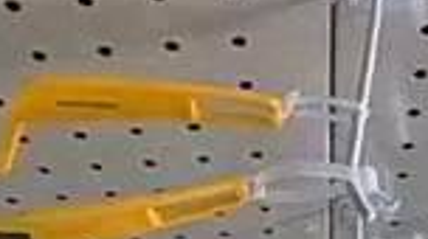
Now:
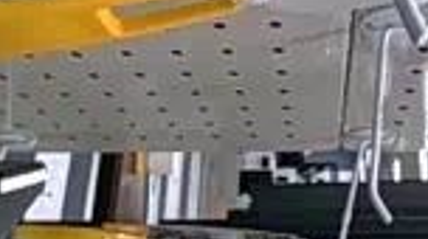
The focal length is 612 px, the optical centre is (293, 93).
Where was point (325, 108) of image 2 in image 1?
out of view
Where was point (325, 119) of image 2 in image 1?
out of view
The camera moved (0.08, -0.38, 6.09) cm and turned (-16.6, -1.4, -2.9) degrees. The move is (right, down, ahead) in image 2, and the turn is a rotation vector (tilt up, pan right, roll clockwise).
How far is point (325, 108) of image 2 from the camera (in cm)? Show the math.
In image 1: out of view, so can't triangulate
Depth: about 42.8 cm
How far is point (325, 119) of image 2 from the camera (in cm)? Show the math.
In image 1: out of view, so can't triangulate
Depth: about 45.0 cm
